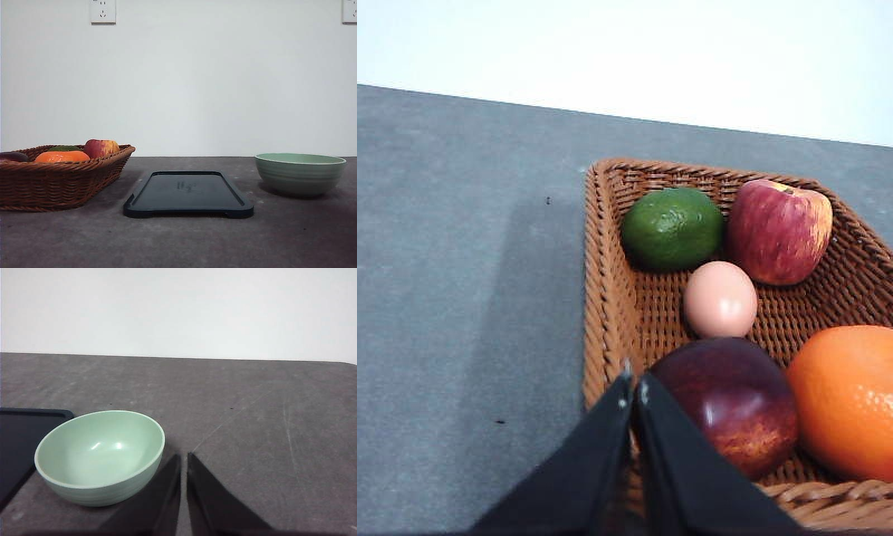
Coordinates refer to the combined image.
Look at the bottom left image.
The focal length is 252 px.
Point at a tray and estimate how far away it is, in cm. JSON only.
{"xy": [22, 436], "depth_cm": 37.4}
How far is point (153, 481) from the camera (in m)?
0.095
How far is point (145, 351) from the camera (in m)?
0.725
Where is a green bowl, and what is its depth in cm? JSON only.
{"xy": [101, 455], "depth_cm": 33.6}
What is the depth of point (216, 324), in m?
0.685
